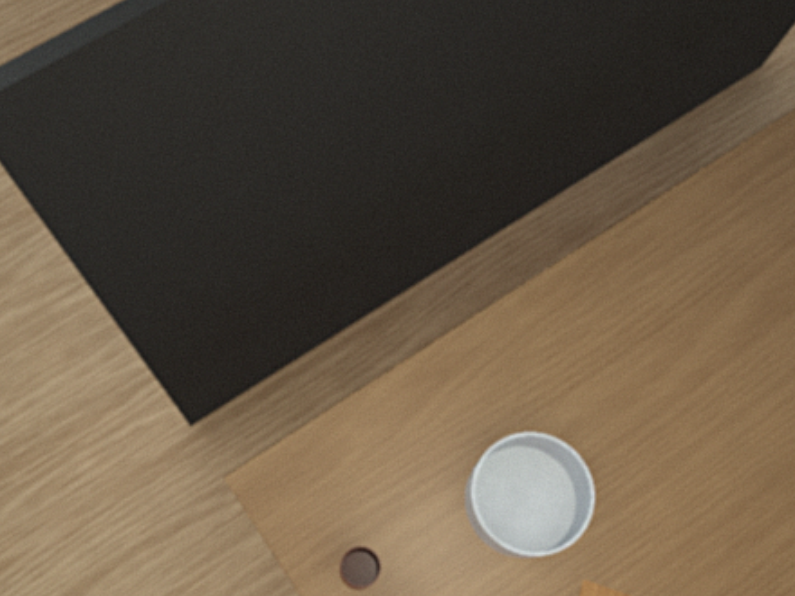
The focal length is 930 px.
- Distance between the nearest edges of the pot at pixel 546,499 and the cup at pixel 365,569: 13.2 centimetres
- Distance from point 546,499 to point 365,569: 25.6 centimetres
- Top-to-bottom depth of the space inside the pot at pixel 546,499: 6.9 centimetres
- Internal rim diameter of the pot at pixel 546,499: 14.7 centimetres
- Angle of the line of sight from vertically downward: 20 deg
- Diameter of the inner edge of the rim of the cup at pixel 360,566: 4.7 centimetres
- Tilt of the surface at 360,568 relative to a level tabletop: 0 deg
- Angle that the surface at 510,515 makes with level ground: 0 deg
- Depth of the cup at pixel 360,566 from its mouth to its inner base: 7.1 centimetres
